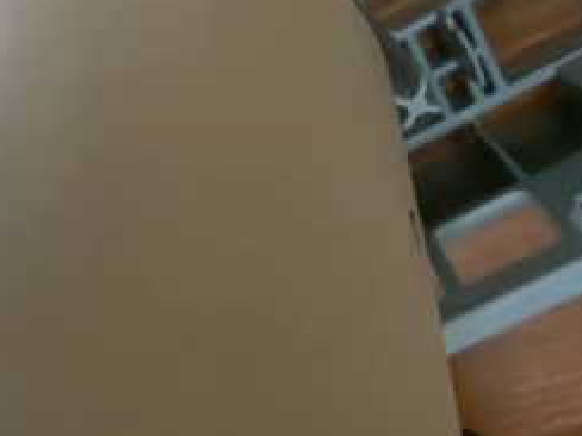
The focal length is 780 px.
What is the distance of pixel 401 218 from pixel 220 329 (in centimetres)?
3.3

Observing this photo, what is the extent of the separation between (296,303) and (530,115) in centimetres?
21.7

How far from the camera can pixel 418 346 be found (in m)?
0.085

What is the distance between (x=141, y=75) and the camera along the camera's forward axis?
0.273 ft

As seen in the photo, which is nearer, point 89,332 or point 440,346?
point 89,332

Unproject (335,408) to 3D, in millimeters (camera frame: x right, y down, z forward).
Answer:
(4, 17, 72)

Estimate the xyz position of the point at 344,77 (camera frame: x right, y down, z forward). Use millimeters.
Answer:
(6, -17, 97)

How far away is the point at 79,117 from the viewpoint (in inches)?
3.18

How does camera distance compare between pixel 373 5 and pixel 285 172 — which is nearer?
pixel 285 172

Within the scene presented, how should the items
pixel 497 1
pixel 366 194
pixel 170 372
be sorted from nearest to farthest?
pixel 170 372 < pixel 366 194 < pixel 497 1

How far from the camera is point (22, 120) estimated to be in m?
0.083

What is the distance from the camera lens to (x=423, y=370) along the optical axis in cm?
8.4

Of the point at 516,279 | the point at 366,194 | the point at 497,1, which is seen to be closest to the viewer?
the point at 366,194

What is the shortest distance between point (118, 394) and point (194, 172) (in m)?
0.024

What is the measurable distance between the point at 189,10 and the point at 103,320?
3.9 centimetres

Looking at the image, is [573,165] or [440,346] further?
[573,165]

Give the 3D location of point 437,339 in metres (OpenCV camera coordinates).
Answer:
(0.016, 0.014, 0.092)

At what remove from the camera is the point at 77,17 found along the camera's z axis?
0.088 meters

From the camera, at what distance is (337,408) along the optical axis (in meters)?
0.072

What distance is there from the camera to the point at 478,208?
240mm

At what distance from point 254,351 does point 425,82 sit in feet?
0.703

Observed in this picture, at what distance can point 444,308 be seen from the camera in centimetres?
21.7
